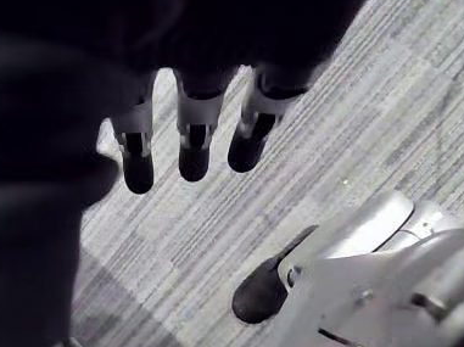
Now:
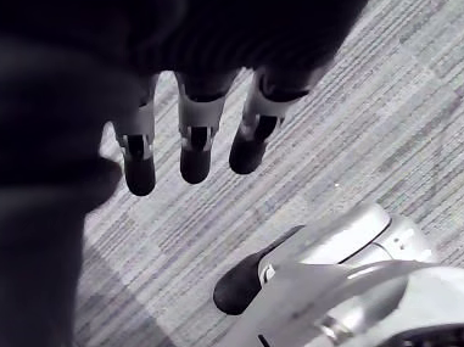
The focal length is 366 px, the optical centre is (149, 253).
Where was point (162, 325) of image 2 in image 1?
[182, 341]
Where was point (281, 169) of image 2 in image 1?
[287, 172]
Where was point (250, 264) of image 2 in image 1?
[267, 270]
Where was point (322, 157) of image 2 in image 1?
[327, 156]
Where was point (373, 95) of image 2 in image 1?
[371, 91]
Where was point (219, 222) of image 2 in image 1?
[230, 230]
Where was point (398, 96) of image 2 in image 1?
[397, 89]
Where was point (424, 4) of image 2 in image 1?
out of view
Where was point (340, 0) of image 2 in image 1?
on the gripper
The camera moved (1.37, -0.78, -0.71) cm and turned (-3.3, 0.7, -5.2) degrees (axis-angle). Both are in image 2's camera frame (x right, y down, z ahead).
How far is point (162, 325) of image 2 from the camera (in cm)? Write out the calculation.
Match in image 1: (182, 341)
Lens distortion: small
With the camera's turn undone = (182, 341) rotated by (3.3, -0.7, 5.2) degrees = (170, 321)
Disparity in x = 170 − 162 = 8 px, too small to triangulate
Estimated depth ≈ 65.9 cm
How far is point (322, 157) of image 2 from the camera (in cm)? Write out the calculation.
Match in image 1: (327, 156)
Lens distortion: small
With the camera's turn undone = (327, 156) rotated by (3.3, -0.7, 5.2) degrees = (333, 150)
Disparity in x = 333 − 322 = 11 px
Pixels from centre = 333 − 149 = 184 px
Depth = (focal length × move right − pixels from centre × move ahead) ÷ disparity = (366 × 1.37 − 184 × (-0.71)) ÷ 11 = (501.42 − (-130.64)) ÷ 11 = 632.06 ÷ 11 = 57.5 cm
